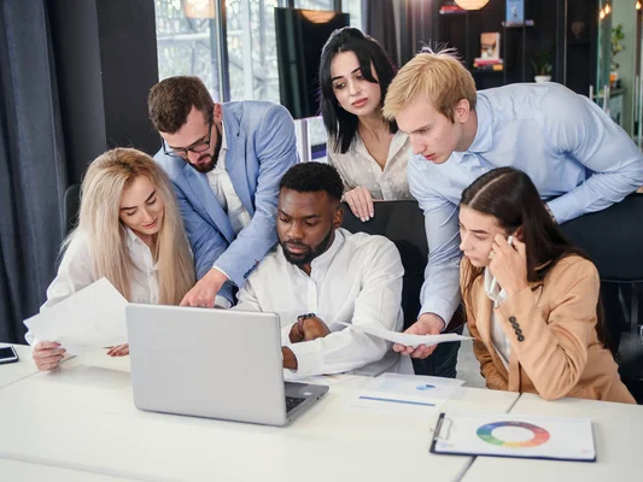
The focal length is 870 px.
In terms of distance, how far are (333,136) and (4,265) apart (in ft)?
4.83

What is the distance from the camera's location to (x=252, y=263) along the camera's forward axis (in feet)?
8.15

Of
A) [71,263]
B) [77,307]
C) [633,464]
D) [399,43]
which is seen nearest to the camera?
[633,464]

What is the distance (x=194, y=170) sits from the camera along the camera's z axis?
8.72 ft

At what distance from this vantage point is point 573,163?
7.94 ft

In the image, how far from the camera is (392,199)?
9.34 feet

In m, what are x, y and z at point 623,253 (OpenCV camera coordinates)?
(0.80, 0.03, 2.30)

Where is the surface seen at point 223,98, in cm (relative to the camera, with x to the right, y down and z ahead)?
(-60, -88, 531)

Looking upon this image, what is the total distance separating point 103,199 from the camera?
7.95 ft

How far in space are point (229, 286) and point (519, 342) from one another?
1.03m

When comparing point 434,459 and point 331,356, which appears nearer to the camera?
point 434,459

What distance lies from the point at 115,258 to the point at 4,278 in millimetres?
1212

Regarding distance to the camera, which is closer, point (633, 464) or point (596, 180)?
point (633, 464)

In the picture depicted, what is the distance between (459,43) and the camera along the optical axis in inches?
357

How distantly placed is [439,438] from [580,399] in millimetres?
380

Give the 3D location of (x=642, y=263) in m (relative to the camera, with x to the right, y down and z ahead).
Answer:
(0.85, 0.06, 2.29)

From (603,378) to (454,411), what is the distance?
18.4 inches

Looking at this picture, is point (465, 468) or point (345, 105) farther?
point (345, 105)

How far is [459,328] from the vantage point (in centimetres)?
260

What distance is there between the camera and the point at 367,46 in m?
2.81

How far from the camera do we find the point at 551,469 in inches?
57.8

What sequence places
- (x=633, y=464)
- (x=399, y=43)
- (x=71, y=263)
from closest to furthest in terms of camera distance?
(x=633, y=464)
(x=71, y=263)
(x=399, y=43)

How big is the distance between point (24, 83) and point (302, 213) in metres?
1.50
